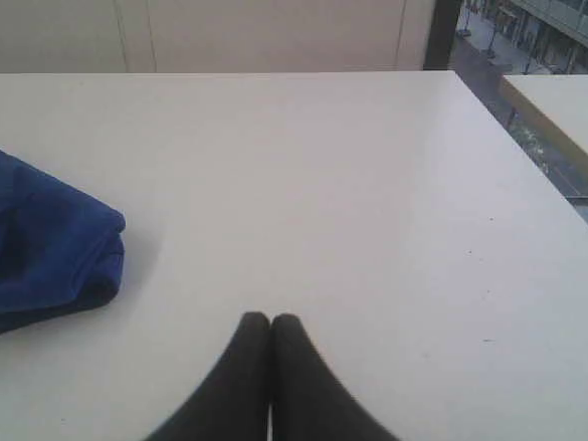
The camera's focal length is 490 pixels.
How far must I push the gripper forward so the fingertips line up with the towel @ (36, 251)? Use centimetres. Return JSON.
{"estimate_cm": 18.4}

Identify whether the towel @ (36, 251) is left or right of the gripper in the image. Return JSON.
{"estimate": "left"}

